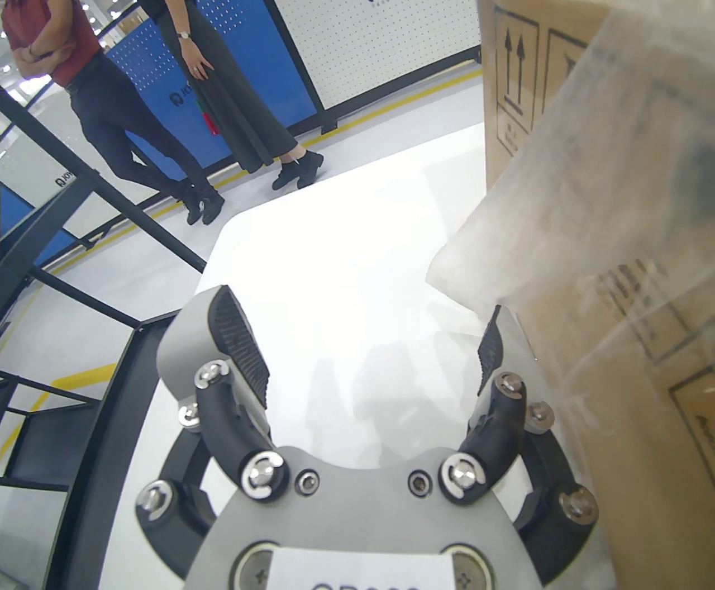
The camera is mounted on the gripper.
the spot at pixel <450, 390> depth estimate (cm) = 16.8
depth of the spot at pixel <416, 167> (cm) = 30.8
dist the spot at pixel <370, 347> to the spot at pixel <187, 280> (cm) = 169.7
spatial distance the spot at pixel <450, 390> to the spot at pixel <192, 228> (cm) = 228.2
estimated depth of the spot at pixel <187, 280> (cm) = 153.7
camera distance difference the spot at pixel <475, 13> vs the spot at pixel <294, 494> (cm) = 149.2
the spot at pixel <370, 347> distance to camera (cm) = 20.6
